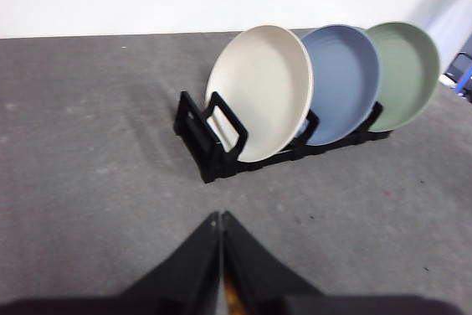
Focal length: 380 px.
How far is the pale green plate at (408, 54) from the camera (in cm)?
67.7
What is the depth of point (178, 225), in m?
0.48
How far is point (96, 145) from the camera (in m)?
0.55
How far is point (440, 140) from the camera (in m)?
0.76
